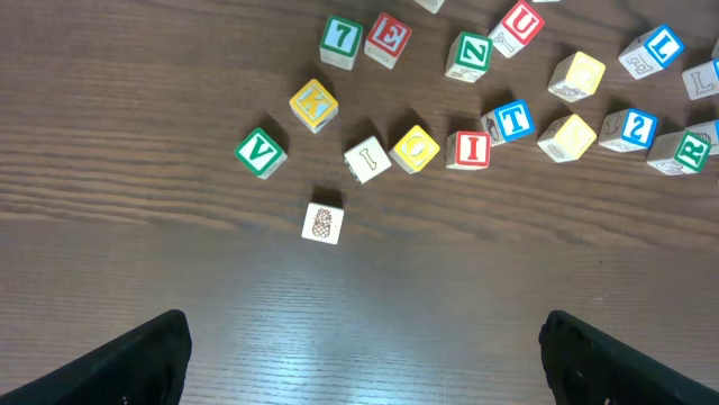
**Question:** fingers to the pale block at (x=367, y=162) how far
**Answer:** 22.2 cm in a straight line.

